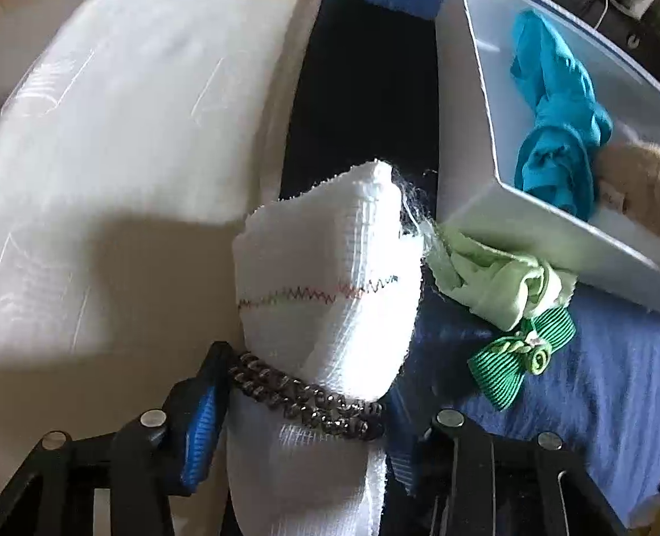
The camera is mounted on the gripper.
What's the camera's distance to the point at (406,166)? 15 cm.
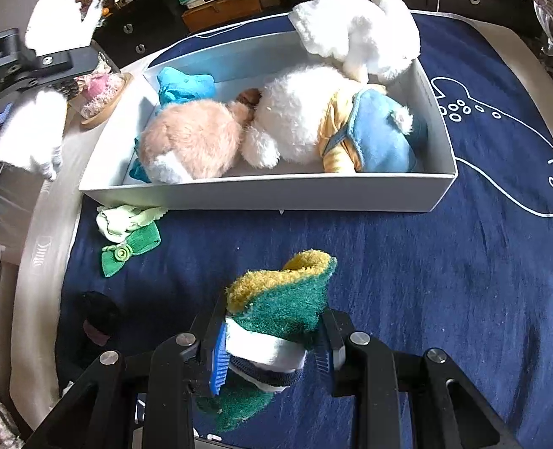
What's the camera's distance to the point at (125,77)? 33 cm.
